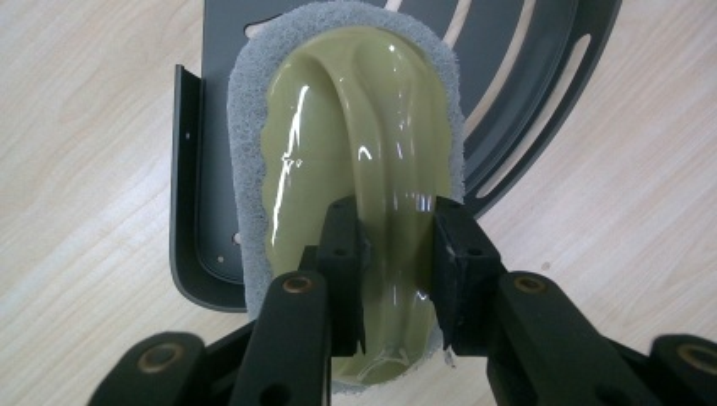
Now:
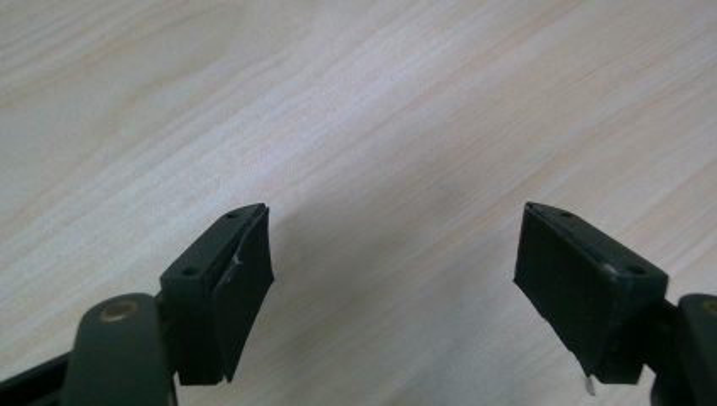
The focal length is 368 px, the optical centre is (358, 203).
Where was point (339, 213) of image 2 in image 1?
out of view
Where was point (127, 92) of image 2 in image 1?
out of view
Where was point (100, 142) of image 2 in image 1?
out of view
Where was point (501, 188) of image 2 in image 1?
out of view
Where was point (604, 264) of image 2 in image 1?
on the gripper
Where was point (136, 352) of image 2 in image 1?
on the gripper
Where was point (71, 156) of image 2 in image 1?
out of view
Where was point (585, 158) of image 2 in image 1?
[432, 389]
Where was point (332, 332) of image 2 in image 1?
out of view
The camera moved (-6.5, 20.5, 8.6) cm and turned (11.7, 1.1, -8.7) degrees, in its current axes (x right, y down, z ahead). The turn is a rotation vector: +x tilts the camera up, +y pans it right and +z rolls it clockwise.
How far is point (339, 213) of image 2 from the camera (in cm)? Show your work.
In image 1: out of view, so can't triangulate
Depth ≈ 12.9 cm
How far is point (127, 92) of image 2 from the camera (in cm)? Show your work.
In image 1: out of view, so can't triangulate
Depth ≈ 12.0 cm
